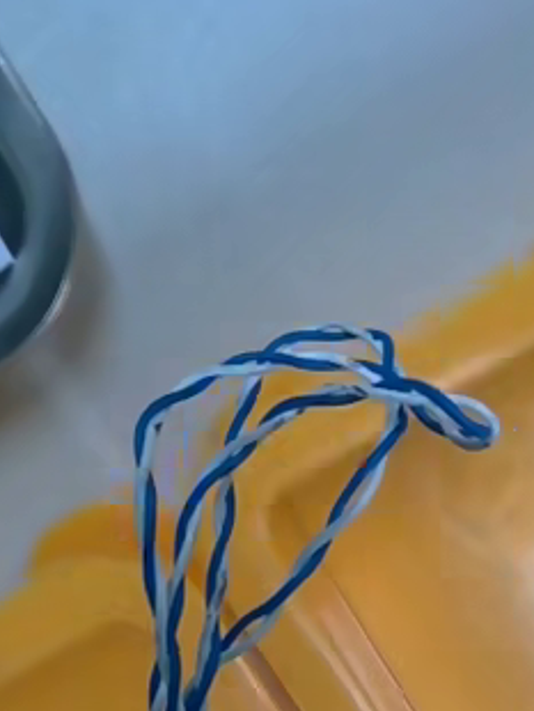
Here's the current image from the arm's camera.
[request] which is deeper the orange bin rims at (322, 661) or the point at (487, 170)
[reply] The point at (487, 170) lies farther out.
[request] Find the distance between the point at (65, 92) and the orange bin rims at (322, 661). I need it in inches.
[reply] It's about 6.1 in.
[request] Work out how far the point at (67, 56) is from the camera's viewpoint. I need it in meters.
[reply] Depth: 0.236 m.
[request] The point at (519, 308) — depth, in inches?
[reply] Maybe 8.2 in.
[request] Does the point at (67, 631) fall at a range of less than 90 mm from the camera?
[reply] Nope.
